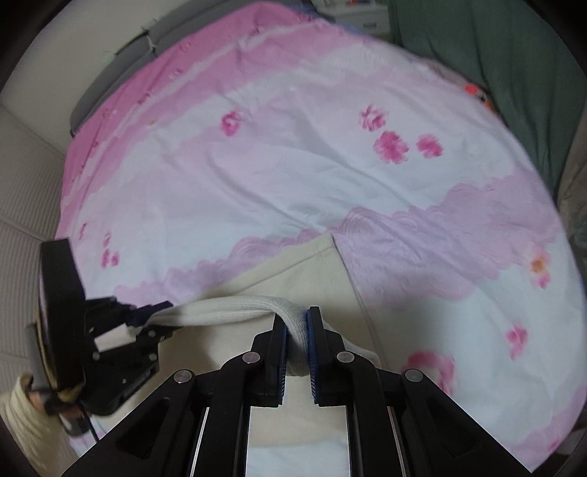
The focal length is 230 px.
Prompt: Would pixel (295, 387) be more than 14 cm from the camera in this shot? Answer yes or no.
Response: Yes

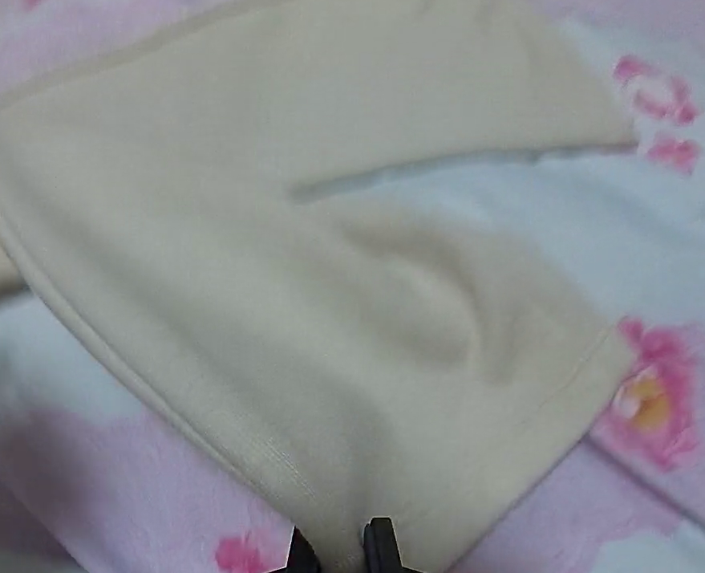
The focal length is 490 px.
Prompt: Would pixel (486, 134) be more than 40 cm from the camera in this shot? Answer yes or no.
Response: No

